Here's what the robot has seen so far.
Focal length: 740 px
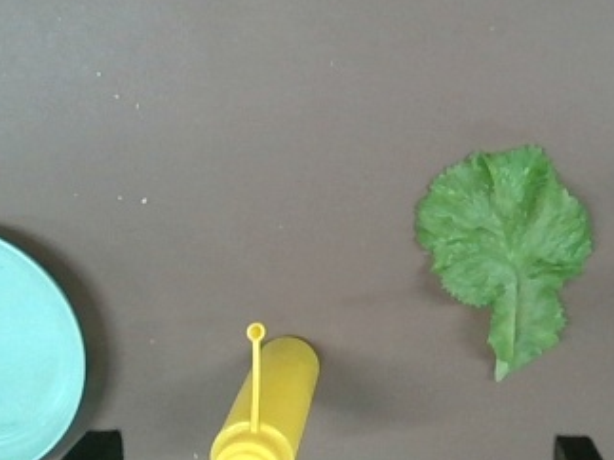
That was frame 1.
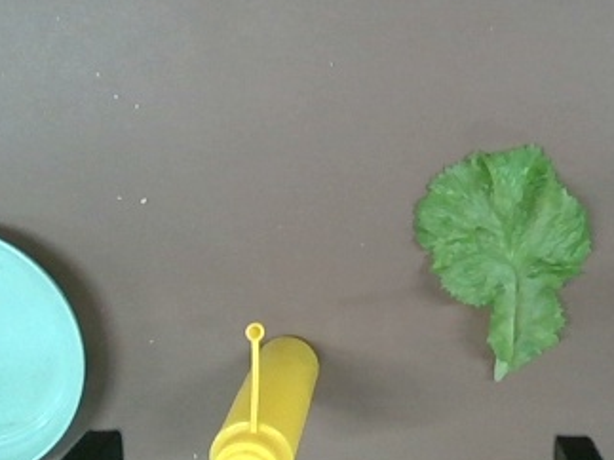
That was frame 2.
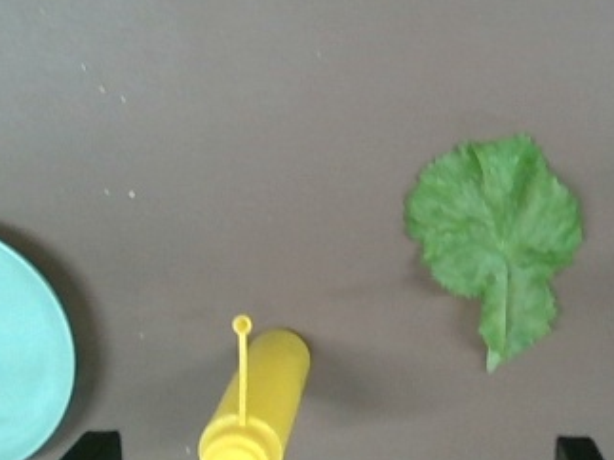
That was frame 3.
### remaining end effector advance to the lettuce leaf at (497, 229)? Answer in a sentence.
In the gripper's forward direction, the gap from the tips to the lettuce leaf at (497, 229) measures 352mm.

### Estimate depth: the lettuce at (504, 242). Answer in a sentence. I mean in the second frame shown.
The estimated depth of the lettuce at (504, 242) from the camera is 518mm.

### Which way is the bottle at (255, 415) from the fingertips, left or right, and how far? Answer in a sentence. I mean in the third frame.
The lateral offset of the bottle at (255, 415) from the gripper fingertips is 65mm left.

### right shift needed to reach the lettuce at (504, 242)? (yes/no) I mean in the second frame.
Yes

